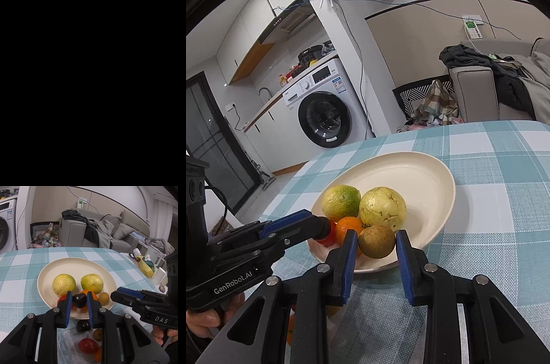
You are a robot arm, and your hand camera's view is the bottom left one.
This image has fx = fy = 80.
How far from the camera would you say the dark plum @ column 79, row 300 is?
Its depth is about 12 centimeters.
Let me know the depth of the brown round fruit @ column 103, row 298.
The brown round fruit @ column 103, row 298 sits about 17 centimeters away.
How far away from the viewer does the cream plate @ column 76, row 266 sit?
That's 26 centimeters.
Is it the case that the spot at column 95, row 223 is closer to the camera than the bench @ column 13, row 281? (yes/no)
no
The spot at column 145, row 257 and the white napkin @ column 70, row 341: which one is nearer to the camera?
The white napkin @ column 70, row 341 is closest.
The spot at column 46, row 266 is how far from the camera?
Its depth is about 20 centimeters.
